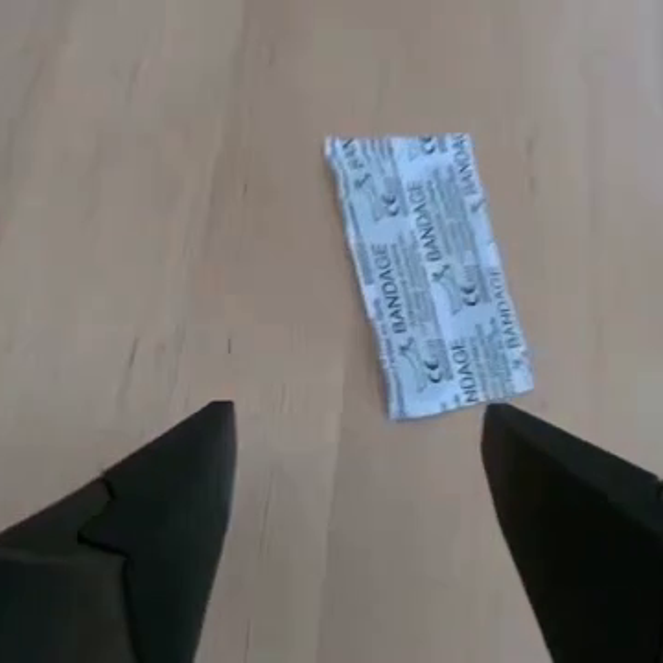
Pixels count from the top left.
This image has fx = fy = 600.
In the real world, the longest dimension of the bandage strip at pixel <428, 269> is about 91 millimeters.
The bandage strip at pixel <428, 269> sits 191 millimeters from the camera.
